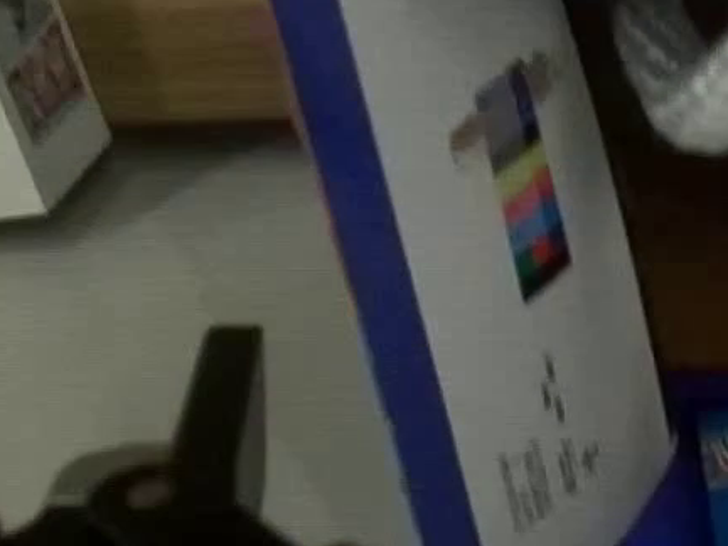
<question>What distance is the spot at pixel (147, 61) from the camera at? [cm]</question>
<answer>45.3</answer>
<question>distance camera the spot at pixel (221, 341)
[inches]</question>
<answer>6.0</answer>
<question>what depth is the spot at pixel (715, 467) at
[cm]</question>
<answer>27.0</answer>
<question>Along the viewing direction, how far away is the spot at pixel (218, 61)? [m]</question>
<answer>0.446</answer>
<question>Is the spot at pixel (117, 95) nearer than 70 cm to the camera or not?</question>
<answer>yes</answer>
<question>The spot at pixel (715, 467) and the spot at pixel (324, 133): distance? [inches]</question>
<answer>5.3</answer>
